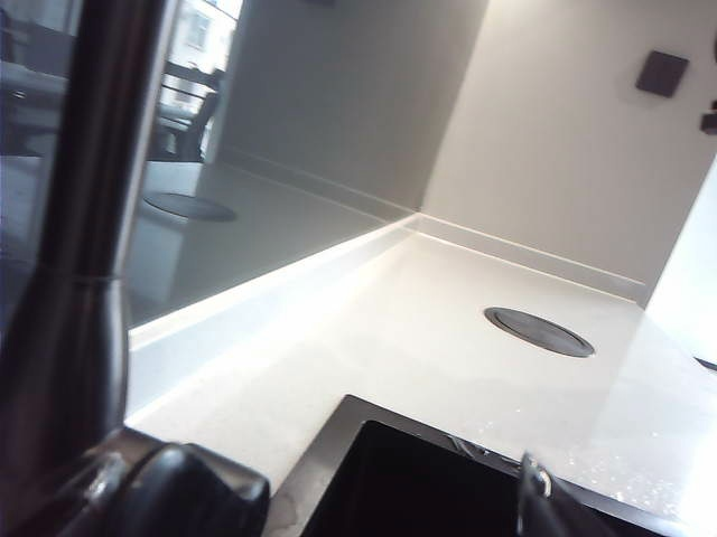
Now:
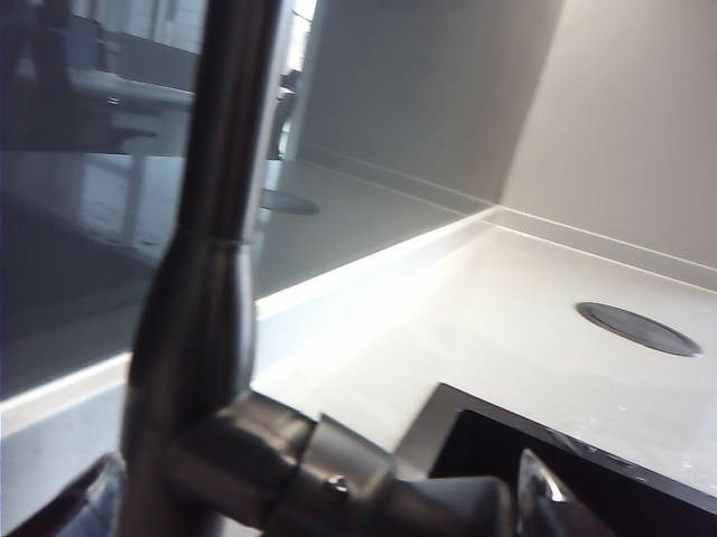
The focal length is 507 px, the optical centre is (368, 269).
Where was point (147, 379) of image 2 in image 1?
[10, 418]
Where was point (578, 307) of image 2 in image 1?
[486, 312]
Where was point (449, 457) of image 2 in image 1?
[352, 468]
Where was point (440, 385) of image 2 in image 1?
[346, 397]
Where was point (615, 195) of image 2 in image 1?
[526, 205]
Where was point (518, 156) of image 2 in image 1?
[438, 165]
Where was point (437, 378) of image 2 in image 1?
[345, 390]
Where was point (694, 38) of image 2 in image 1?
[597, 61]
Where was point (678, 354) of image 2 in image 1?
[573, 355]
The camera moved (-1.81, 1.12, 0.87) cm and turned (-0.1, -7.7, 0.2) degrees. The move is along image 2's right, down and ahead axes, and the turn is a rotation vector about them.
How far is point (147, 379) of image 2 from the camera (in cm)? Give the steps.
In image 1: (10, 418)
Lens distortion: small
Without the rotation = (10, 418) rotated by (0.1, 7.7, -0.2) degrees = (104, 406)
Disparity in x = 104 - 147 = -43 px
Pixels from centre = 104 - 368 = -264 px
Depth = (focal length * move right - pixels from centre * move ahead) / disparity = (507 * (-1.81) - (-264) * 0.87) / (-43) = (-917.67 - (-229.68)) / (-43) = -687.99 / (-43) = 16.0 cm
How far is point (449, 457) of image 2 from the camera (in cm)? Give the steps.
In image 1: (352, 468)
Lens distortion: small
Without the rotation = (352, 468) rotated by (0.1, 7.7, -0.2) degrees = (421, 468)
Disparity in x = 421 - 449 = -28 px
Pixels from centre = 421 - 368 = 53 px
Depth = (focal length * move right - pixels from centre * move ahead) / disparity = (507 * (-1.81) - 53 * 0.87) / (-28) = (-917.67 - 46.11) / (-28) = -963.78 / (-28) = 34.4 cm
